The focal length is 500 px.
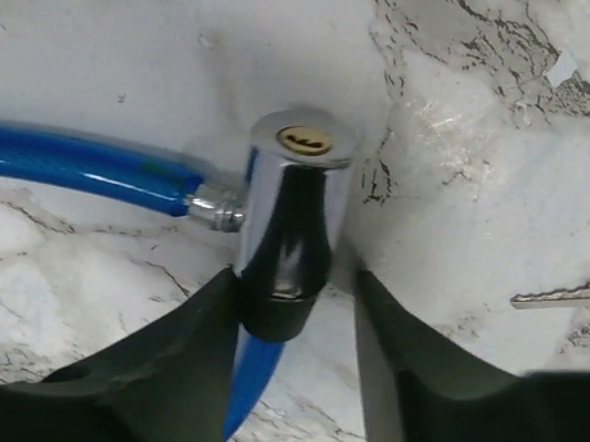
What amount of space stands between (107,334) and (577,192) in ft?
0.49

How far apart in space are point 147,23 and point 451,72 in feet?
0.23

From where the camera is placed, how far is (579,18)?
0.353ft

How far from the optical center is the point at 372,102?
12.1cm

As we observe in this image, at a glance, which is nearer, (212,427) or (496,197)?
(212,427)

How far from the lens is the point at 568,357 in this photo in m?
0.17

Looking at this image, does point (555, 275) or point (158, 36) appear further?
point (555, 275)

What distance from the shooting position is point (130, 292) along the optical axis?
0.520 ft

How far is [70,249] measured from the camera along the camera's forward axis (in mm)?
151

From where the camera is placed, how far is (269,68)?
11.8cm

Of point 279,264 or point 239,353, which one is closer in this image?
point 279,264

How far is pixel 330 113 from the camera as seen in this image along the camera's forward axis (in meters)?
0.12

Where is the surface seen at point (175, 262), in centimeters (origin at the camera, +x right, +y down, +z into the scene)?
(-3.5, 1.2, 15.1)

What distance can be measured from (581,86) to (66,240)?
14.4 centimetres

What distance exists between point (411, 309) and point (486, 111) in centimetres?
6.6

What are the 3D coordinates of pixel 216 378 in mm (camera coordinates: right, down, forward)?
(-17, 34, 109)

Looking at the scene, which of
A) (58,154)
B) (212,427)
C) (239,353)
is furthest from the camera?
(239,353)

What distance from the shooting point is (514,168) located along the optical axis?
0.421 feet

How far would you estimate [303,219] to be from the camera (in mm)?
117

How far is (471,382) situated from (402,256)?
78mm

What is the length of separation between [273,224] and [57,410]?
0.253ft

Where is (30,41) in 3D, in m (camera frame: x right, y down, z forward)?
(-0.061, -0.041, 0.118)

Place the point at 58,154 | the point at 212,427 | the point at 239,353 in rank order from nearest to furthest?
1. the point at 212,427
2. the point at 58,154
3. the point at 239,353
